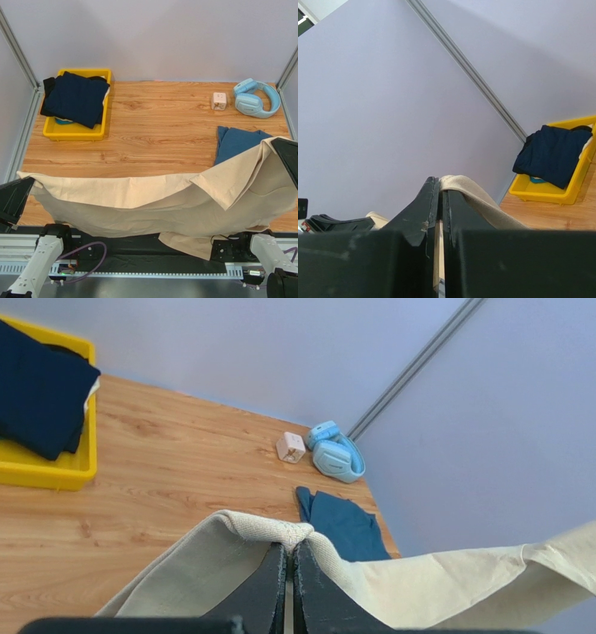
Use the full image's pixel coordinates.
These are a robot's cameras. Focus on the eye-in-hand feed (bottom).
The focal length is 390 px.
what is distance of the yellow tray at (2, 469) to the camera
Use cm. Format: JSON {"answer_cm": 56}
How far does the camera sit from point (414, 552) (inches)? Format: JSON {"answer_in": 41}
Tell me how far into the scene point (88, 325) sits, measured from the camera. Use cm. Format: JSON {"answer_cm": 81}
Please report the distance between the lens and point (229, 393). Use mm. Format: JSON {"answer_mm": 1066}
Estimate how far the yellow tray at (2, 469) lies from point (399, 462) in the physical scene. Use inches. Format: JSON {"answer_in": 38}
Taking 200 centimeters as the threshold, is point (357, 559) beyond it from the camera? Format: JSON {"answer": false}
